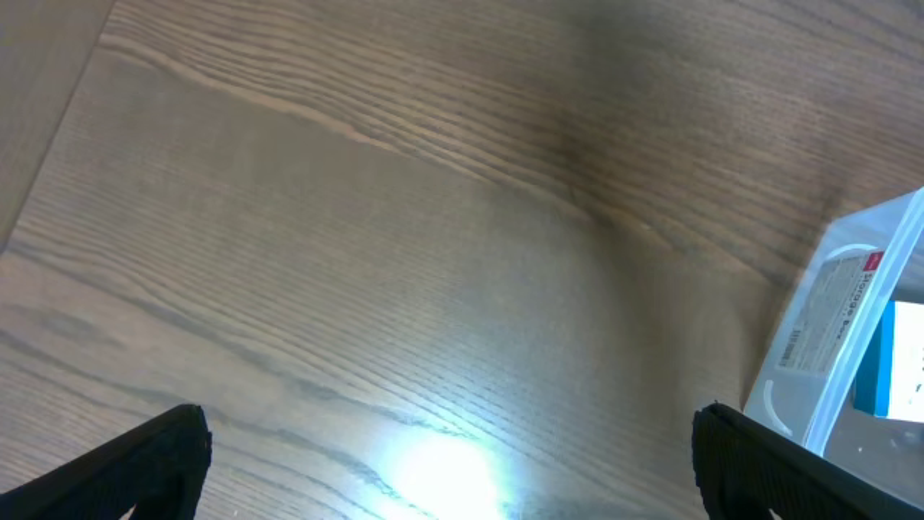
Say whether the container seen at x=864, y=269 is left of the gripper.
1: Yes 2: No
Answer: 2
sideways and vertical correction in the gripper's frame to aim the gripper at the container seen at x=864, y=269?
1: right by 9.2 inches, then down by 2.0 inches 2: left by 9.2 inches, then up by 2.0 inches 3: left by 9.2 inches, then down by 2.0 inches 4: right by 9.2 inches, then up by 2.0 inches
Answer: 1
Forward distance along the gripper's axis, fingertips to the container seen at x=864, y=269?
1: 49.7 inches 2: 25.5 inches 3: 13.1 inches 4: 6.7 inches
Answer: 4
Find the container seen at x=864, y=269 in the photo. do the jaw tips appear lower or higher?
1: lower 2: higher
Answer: 1
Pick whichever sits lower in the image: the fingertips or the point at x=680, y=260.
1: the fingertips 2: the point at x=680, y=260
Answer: 1
